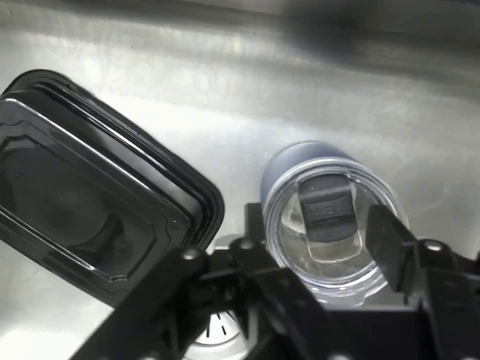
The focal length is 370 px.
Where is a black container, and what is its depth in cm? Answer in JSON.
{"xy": [82, 185], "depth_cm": 28.3}
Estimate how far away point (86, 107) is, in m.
0.309
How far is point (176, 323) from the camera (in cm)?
9.8
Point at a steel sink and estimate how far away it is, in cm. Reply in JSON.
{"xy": [472, 209], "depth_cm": 33.1}
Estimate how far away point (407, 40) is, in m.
0.303
